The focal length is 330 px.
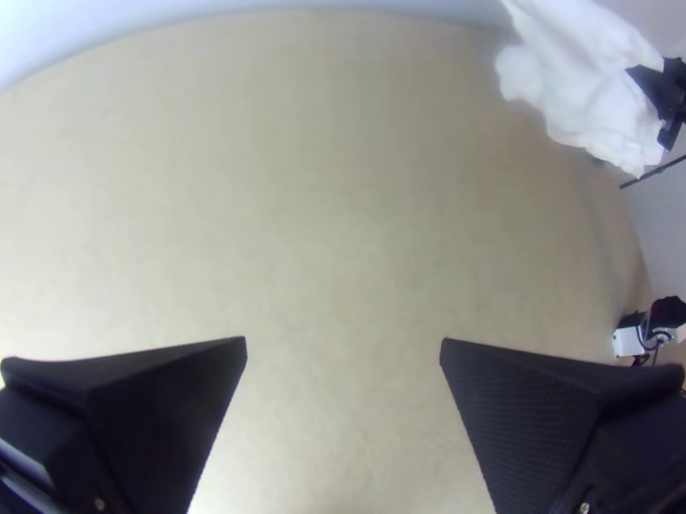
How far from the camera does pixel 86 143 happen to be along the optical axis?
0.814 ft

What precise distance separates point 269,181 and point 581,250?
0.491 metres

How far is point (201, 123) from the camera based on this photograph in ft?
0.962

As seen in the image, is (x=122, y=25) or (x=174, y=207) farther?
(x=122, y=25)

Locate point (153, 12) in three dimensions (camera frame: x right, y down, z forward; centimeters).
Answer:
(-30.0, -39.3, 34.8)

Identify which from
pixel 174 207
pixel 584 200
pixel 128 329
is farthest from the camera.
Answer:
pixel 584 200

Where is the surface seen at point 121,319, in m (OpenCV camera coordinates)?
(-0.187, 0.052, 0.228)

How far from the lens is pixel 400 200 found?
341 mm

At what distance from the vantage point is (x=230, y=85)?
12.38 inches

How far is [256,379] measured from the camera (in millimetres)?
253

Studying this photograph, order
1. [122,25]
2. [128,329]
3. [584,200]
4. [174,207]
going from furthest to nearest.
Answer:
1. [584,200]
2. [122,25]
3. [174,207]
4. [128,329]

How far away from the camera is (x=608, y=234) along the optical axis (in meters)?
0.495

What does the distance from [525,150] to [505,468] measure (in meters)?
0.513

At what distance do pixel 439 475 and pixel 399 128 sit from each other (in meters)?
0.394

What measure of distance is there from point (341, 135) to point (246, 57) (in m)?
0.158

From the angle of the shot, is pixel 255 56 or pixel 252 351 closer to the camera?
pixel 252 351

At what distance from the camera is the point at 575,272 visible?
1.381 feet

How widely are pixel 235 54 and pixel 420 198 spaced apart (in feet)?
0.924

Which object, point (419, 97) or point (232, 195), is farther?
point (419, 97)

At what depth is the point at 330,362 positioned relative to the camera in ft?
0.905

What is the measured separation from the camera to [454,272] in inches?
13.44

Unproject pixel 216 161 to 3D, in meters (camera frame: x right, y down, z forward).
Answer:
(-0.120, -0.092, 0.289)

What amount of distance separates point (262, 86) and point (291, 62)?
57mm
